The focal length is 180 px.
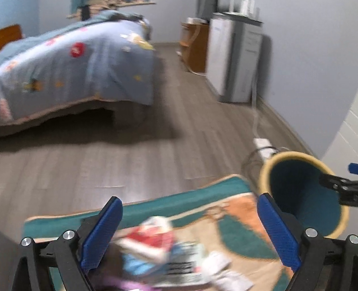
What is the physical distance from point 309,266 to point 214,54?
1.297 m

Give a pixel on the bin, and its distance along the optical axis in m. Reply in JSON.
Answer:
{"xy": [290, 158], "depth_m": 0.389}

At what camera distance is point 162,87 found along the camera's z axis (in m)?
1.309

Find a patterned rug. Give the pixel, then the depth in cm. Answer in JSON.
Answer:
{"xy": [236, 234], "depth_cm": 26.8}

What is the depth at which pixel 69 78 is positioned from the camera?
0.652 m

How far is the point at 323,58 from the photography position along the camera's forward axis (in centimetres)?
51.0

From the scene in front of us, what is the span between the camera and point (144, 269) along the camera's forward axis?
193 mm

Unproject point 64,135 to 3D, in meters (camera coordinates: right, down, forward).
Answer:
(-0.652, -0.057, 0.843)

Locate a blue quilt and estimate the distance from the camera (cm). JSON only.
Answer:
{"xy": [62, 75], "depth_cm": 64.0}

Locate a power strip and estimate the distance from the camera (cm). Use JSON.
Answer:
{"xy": [262, 145], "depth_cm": 78.4}

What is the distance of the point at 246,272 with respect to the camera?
215 mm

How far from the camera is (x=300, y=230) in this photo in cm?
6.3

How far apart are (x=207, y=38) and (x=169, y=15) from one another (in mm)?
1747

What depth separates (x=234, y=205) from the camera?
308 millimetres

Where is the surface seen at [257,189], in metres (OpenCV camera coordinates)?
(0.308, 0.171, 0.625)

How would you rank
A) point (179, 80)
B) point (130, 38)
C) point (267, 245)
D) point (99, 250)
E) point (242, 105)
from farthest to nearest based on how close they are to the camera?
point (179, 80), point (242, 105), point (130, 38), point (267, 245), point (99, 250)

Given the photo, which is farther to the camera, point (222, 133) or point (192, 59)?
point (192, 59)

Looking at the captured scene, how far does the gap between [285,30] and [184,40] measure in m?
1.116

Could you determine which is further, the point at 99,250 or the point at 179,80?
the point at 179,80

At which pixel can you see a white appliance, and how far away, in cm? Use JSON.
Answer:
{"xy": [233, 61], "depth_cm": 96.0}

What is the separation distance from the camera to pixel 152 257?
192 millimetres

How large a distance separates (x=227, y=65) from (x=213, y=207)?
3.077ft
